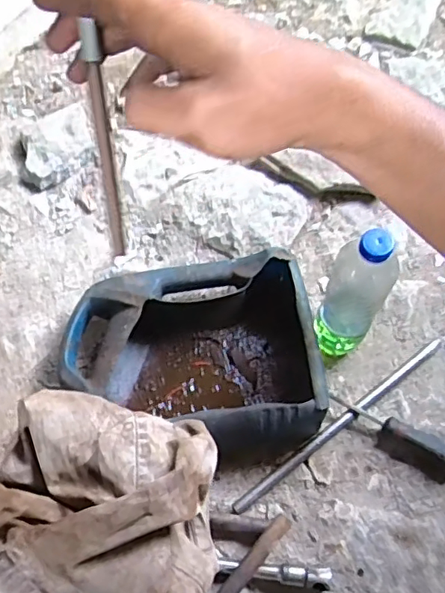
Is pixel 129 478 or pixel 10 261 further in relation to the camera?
pixel 10 261

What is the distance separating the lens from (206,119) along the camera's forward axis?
262 millimetres

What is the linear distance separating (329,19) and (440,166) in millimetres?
827

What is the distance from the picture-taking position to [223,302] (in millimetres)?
752

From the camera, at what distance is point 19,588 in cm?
43.3

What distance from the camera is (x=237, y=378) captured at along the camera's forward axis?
71.9 centimetres

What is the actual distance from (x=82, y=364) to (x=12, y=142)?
1.206 ft

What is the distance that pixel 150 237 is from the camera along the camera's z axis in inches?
31.95

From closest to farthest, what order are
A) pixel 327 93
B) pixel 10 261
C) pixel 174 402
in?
pixel 327 93
pixel 174 402
pixel 10 261

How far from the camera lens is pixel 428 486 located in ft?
2.135

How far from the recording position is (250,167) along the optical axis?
860 mm

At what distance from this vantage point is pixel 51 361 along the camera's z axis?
732mm

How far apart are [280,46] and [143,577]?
1.261ft

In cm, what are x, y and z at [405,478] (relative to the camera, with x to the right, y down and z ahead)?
(21.9, 21.7, 65.6)

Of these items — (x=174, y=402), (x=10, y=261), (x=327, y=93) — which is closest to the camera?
(x=327, y=93)

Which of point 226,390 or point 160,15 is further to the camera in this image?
point 226,390

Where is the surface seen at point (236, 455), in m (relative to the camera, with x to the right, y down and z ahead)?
(0.017, 0.189, 0.648)

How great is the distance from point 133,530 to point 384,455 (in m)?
0.367

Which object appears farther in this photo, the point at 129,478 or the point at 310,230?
the point at 310,230

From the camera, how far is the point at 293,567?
59.5 cm

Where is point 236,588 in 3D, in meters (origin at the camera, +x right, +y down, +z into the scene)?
(0.015, 0.307, 0.562)

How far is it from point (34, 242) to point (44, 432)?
0.404 metres

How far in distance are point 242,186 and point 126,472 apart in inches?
19.46
